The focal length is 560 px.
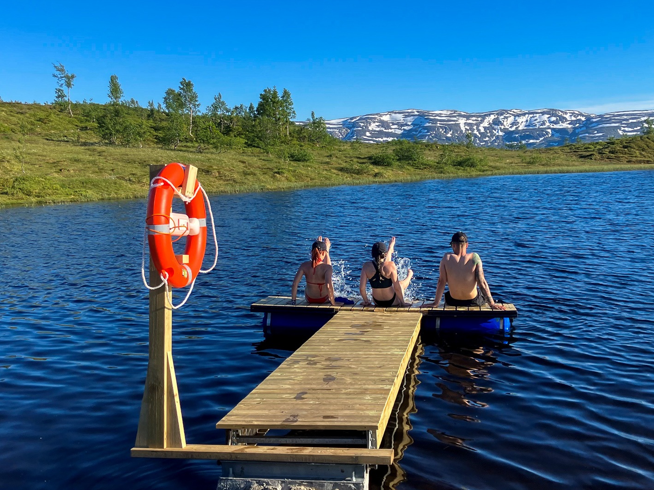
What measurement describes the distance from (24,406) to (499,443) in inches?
280

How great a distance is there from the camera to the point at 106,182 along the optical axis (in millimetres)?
52408

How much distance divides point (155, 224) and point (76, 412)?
175 inches

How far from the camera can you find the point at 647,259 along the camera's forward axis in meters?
18.4

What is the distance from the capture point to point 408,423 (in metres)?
7.89

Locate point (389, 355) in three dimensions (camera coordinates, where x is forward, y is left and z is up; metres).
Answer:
(8.47, -0.95, -1.66)

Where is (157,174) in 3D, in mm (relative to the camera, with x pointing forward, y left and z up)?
(6087, 1760, 738)

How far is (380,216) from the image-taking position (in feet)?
113

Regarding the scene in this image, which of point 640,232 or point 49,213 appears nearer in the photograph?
point 640,232

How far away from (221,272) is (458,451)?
13401mm

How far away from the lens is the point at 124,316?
14124 millimetres

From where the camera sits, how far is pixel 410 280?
1559 cm

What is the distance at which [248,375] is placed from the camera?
996cm

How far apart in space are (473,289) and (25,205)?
41.0 metres

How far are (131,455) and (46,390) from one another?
14.4 ft

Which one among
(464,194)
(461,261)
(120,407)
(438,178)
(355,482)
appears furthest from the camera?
(438,178)

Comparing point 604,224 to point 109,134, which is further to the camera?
point 109,134

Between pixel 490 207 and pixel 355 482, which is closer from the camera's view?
pixel 355 482

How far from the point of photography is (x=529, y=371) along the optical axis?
373 inches

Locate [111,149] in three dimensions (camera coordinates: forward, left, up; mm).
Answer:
(71616, 26165, 11656)

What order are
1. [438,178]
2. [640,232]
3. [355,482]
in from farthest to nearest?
[438,178]
[640,232]
[355,482]

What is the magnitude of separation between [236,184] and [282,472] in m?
54.4

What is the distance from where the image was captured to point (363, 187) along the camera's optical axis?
197ft
